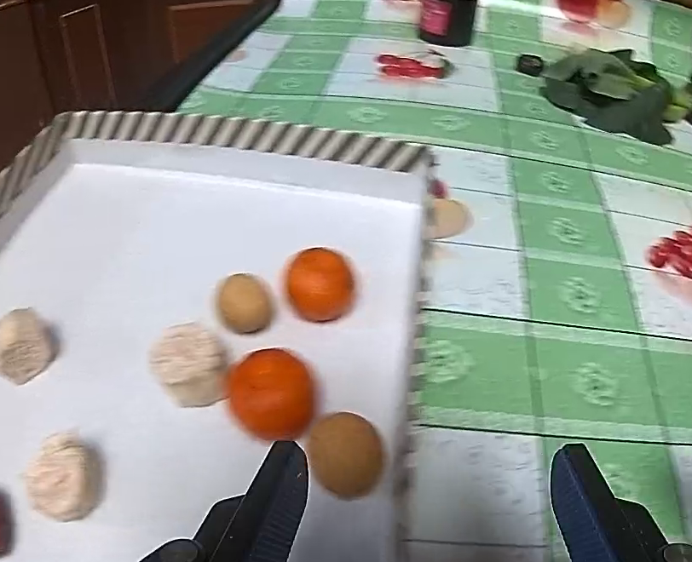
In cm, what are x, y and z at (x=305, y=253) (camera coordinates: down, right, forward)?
(-1.2, -1.7, 22.2)

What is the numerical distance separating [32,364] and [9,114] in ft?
4.717

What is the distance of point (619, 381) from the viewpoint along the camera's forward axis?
0.207 metres

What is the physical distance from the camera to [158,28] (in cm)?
124.0

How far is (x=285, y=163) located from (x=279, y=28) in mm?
313

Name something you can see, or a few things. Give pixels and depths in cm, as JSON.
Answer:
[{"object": "white tray", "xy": [152, 198], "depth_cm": 28.0}, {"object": "green checked tablecloth", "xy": [604, 283], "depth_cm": 24.8}, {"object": "dark jar", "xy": [446, 13], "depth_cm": 45.5}]

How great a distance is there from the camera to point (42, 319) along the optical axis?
219 mm

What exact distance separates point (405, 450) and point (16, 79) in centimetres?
150.2

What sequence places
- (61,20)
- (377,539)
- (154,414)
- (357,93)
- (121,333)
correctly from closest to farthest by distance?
1. (377,539)
2. (154,414)
3. (121,333)
4. (357,93)
5. (61,20)

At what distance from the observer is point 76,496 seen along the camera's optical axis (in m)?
0.151

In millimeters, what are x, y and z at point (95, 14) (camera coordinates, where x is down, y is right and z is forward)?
(-711, -687, 1154)

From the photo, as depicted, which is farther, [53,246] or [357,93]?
[357,93]

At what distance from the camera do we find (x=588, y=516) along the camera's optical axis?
0.083 metres

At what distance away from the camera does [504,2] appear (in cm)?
52.9

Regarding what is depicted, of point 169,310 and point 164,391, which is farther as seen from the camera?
point 169,310

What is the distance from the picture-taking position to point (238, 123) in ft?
0.900

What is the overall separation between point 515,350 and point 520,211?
0.336ft

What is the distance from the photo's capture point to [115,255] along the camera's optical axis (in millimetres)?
249
